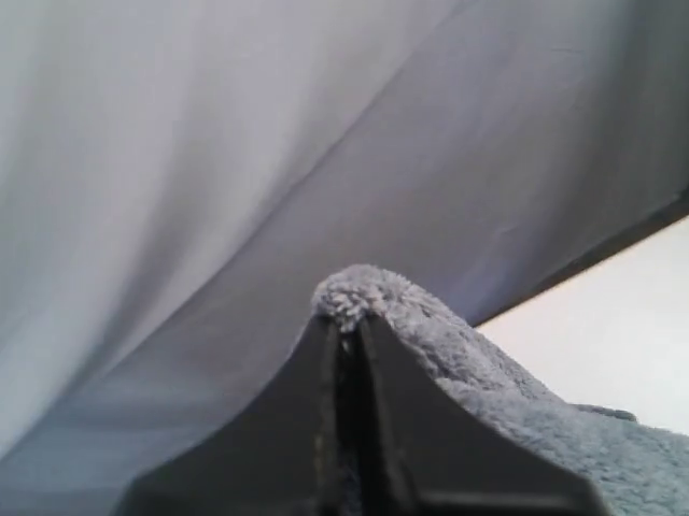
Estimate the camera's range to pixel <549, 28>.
around 36in
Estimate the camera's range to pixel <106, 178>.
around 31in
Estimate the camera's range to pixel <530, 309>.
around 24in
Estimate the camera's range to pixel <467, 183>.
around 42in
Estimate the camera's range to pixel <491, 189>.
around 43in
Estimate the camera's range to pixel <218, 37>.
around 29in
